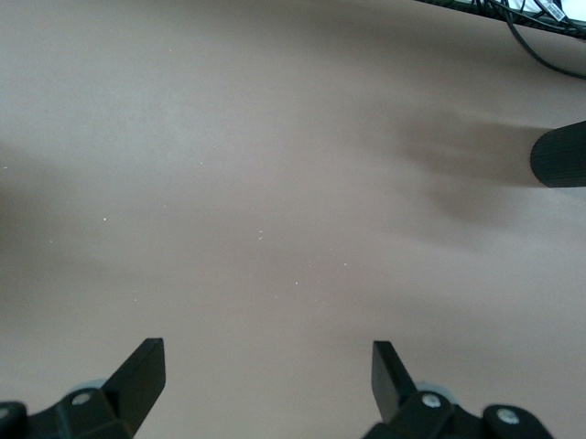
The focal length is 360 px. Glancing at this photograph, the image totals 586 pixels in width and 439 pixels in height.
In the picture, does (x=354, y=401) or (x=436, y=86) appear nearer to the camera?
(x=436, y=86)

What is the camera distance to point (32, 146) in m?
0.590

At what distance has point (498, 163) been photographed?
1.895 ft

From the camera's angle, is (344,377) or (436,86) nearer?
(436,86)

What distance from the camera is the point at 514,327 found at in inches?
23.54

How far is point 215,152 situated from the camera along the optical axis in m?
0.585

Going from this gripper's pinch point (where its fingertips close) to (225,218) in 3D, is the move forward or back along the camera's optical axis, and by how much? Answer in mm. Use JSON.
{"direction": "forward", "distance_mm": 429}

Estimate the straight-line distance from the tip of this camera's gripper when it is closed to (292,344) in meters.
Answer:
0.469

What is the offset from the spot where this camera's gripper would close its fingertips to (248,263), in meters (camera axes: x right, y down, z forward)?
(-0.068, 0.013, 0.434)

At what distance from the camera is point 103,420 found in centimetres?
10.0

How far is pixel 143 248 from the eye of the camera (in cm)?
59.9

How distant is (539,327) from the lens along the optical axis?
1.958ft

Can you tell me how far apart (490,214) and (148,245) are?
57.4cm

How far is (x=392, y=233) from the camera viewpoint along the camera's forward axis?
0.590m

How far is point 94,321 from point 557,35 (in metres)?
0.900

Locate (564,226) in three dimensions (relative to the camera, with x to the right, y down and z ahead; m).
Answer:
(0.448, 0.009, 0.583)

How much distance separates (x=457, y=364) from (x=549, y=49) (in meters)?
0.539

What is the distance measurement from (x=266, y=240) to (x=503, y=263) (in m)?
0.398

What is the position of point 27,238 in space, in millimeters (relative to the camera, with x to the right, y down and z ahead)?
(-458, 30, 602)

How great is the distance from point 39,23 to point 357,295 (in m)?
0.690

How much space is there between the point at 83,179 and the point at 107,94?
0.147 m

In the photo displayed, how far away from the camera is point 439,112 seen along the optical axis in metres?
0.573

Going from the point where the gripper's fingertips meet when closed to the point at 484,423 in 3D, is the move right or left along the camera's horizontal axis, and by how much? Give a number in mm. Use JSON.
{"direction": "right", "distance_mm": 63}

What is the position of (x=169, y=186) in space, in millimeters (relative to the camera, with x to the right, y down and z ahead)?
(-209, -58, 591)
